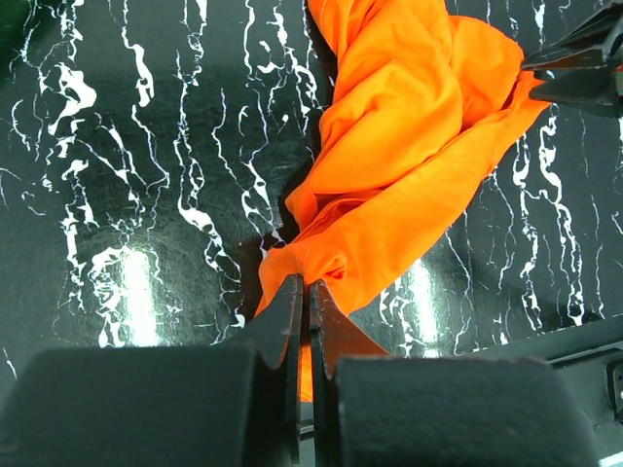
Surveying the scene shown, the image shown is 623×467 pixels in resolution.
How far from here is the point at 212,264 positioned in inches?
13.15

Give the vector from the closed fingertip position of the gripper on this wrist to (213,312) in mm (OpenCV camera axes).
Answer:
(-86, 48, 185)

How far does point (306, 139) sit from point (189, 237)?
0.456ft

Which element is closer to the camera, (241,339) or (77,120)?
(241,339)

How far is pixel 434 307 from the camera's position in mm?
390

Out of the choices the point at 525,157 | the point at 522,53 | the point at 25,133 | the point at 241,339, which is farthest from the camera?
the point at 525,157

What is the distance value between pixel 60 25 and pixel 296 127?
8.15 inches

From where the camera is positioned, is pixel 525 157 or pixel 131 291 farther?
pixel 525 157

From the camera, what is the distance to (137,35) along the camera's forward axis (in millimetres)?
319

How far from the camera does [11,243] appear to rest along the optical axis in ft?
0.97

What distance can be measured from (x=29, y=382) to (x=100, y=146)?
0.33m

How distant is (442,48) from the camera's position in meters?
0.34

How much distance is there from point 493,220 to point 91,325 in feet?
1.31

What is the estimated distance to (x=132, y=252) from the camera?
0.32m

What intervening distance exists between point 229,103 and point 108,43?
10.8cm

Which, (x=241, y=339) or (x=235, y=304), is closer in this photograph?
(x=241, y=339)

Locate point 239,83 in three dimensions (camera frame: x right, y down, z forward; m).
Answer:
(-0.066, -0.139, 0.340)

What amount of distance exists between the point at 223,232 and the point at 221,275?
39 mm

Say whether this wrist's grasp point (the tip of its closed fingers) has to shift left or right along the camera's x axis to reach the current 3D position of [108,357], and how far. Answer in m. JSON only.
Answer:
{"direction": "left", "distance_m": 0.016}

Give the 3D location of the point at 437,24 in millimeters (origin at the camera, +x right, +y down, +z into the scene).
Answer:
(111, -190, 336)

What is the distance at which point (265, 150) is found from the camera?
13.61 inches

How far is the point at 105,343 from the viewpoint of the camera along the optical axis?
0.31 metres

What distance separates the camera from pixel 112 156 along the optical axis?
31.4 cm

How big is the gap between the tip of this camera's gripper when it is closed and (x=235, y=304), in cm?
20.6

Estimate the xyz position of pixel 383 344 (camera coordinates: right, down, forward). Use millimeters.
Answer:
(15, 23, 81)

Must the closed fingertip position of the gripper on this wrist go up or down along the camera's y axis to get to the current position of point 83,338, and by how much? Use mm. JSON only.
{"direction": "down", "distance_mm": 64}

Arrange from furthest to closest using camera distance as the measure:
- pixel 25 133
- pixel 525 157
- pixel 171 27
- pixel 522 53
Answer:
pixel 525 157 > pixel 522 53 > pixel 171 27 > pixel 25 133
